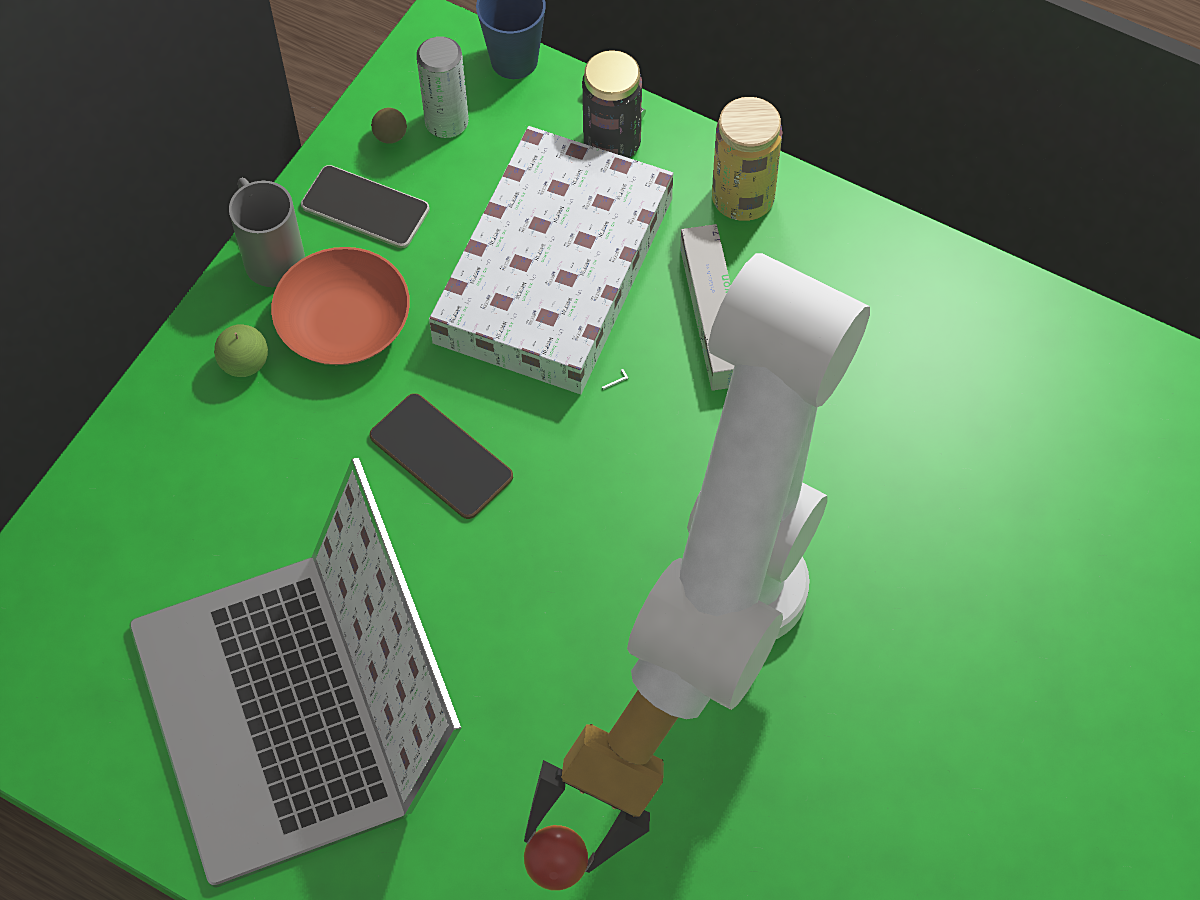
From this vantage point, how far off is the laptop at pixel (299, 698)?
=> 2.2m.
Camera distance of the cup at pixel (512, 34)?
=> 2.5m.
Please report the distance between the lens and the jar at pixel (612, 103).
=> 2.4m.
Is distance camera to the can at pixel (442, 86) smaller than 5m? Yes or no?
=> Yes.
Find the depth of the spot at (294, 794).
=> 2.2m.
